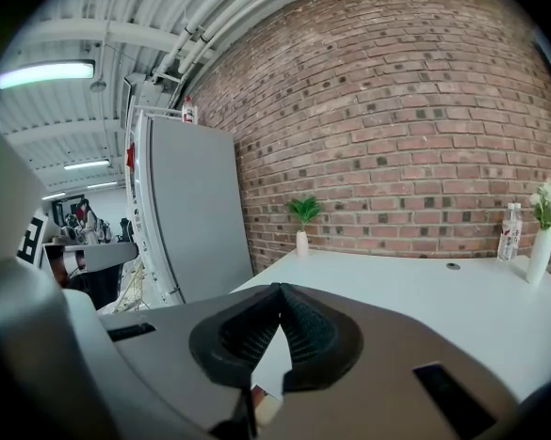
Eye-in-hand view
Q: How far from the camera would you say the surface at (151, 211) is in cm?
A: 50.1cm
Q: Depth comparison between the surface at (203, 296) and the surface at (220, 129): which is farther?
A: The surface at (220, 129)
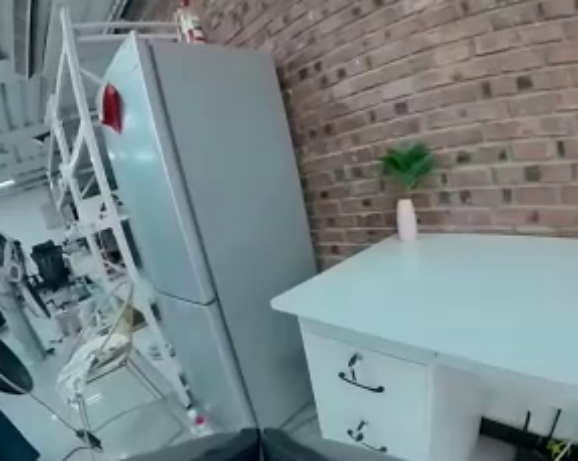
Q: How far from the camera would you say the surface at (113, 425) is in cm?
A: 123.6cm
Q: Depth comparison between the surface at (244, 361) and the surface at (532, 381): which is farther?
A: The surface at (244, 361)
